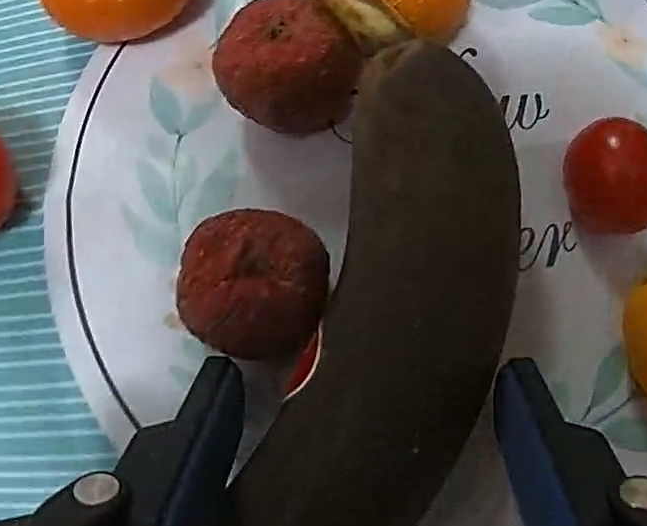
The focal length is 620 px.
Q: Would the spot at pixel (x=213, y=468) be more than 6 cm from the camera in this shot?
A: yes
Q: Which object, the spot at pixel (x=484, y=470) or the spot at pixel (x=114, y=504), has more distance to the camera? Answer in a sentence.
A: Comparing the spot at pixel (x=484, y=470) with the spot at pixel (x=114, y=504), the object at greater depth is the spot at pixel (x=484, y=470).
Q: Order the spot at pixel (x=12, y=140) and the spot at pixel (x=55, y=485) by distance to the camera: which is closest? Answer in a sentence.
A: Between the spot at pixel (x=12, y=140) and the spot at pixel (x=55, y=485), the one that comes first in depth is the spot at pixel (x=55, y=485).
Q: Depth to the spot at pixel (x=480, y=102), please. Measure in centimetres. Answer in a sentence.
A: The spot at pixel (x=480, y=102) has a depth from the camera of 11.6 cm.
